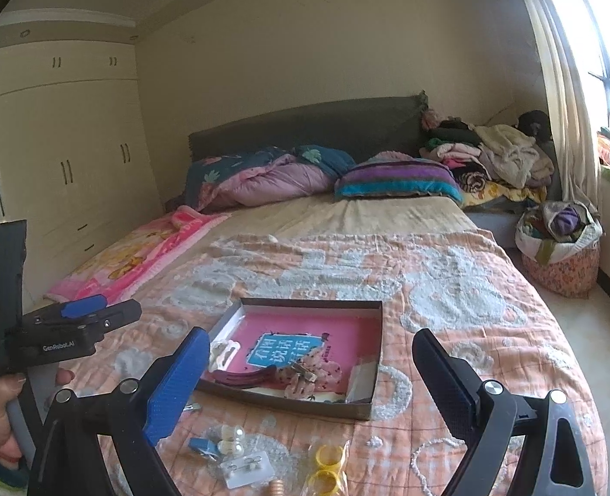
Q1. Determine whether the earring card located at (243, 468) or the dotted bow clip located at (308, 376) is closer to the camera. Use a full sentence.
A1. Of the earring card located at (243, 468) and the dotted bow clip located at (308, 376), nearest the camera position is the earring card.

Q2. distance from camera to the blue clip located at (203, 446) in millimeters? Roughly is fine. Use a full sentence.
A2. The camera is separated from the blue clip located at (203, 446) by 242 mm.

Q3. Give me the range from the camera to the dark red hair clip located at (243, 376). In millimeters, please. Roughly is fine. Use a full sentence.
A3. The dark red hair clip located at (243, 376) sits 378 mm from the camera.

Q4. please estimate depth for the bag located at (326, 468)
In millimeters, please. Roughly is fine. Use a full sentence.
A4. Looking through the camera, the bag located at (326, 468) is about 225 mm away.

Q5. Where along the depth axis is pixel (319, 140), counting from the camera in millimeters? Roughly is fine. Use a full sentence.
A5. Pixel (319, 140) has a depth from the camera of 2037 mm.

